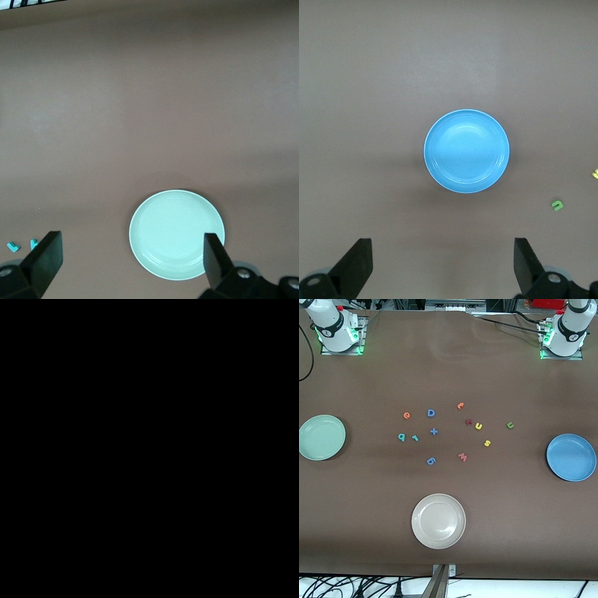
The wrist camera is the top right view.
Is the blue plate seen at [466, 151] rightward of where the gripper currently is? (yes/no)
Yes.
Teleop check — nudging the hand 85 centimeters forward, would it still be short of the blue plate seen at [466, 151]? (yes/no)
No.
